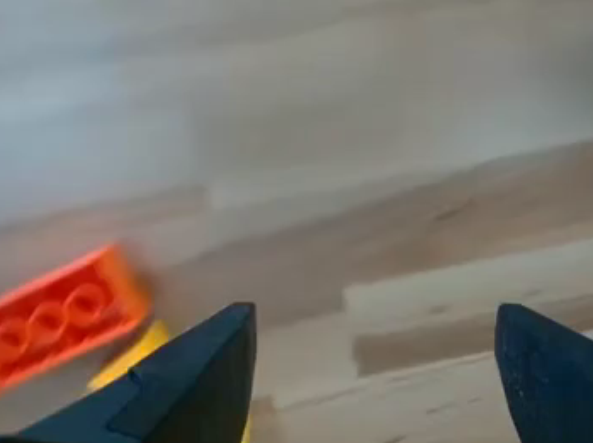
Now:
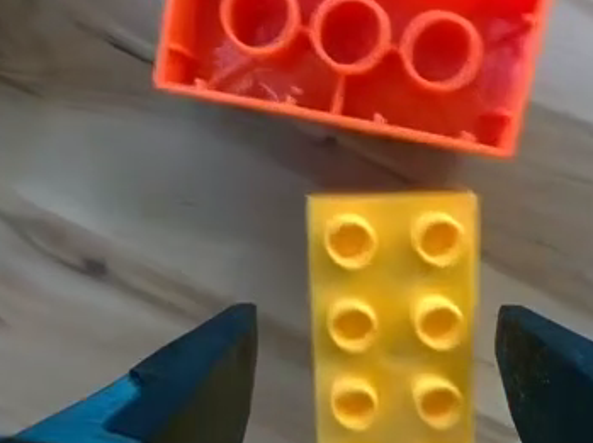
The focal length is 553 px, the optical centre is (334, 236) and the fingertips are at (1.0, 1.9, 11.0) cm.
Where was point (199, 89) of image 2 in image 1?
[15, 374]
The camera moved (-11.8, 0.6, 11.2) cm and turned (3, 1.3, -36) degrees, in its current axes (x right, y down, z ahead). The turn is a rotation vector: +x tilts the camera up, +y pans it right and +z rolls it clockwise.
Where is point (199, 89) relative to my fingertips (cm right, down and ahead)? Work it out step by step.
Same point in image 1: (15, 374)
Lens distortion: small
Corrected for the turn = (15, 374) rotated by (-3, -1.3, 36) degrees = (-32, 182)
Disparity in x = -32 - 199 = -231 px
Pixels from centre = -32 - 334 = -366 px
Depth = (focal length · move right - pixels from centre · move ahead) / disparity = (553 · (-11.8) - (-366) · 11.2) / (-231) = (-6525.4 - (-4099.2)) / (-231) = -2426.2 / (-231) = 10.5 cm
Right of the camera = (x - centre x) · depth / focal length = (199 - 334) · 10.5 / 553 = -2.6 cm
Down from the camera = (y - centre y) · depth / focal length = (89 - 236) · 10.5 / 553 = -2.8 cm
From the fingertips = (right, down, depth) - fingertips = (-2.6, -2.8, 10.5) - (1.0, 1.9, 11.0) = (-3.6, -4.7, -0.5) cm
Would the fingertips close on that exact spot? no
